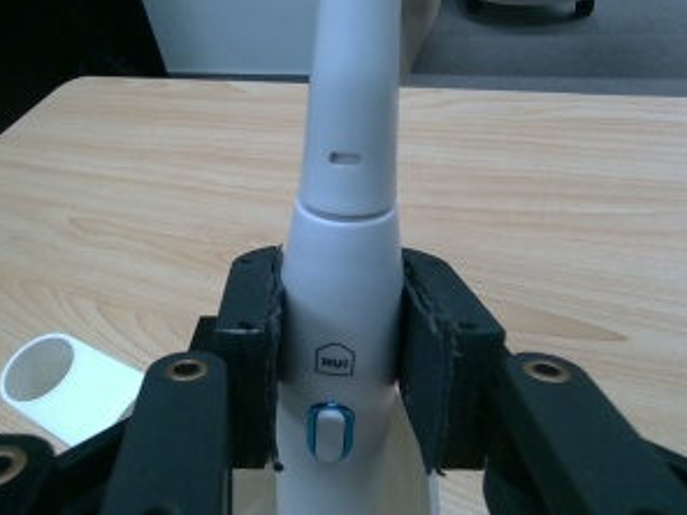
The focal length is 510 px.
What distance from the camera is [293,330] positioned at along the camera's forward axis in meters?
0.089

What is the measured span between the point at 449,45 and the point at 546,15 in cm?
31.4

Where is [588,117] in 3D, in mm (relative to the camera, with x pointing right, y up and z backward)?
(150, 87, -326)

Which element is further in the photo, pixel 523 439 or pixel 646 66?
pixel 646 66

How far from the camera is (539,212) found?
27.8cm

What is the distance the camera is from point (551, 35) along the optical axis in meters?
1.494

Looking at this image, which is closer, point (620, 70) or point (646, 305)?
point (646, 305)

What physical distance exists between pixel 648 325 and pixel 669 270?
35mm

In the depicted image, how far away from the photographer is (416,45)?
4.944 feet

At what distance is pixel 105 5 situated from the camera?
118.5 cm

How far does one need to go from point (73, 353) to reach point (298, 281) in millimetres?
217

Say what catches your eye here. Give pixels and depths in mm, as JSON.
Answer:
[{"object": "white electric toothbrush", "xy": [342, 270], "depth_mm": 84}]

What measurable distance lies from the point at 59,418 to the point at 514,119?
314 mm

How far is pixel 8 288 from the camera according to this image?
29.0 cm

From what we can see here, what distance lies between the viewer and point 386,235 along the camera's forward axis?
0.085m

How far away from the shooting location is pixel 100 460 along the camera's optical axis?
62 millimetres

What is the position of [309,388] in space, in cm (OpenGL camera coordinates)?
(-0.6, -2.3, -9.0)

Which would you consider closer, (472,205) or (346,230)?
(346,230)
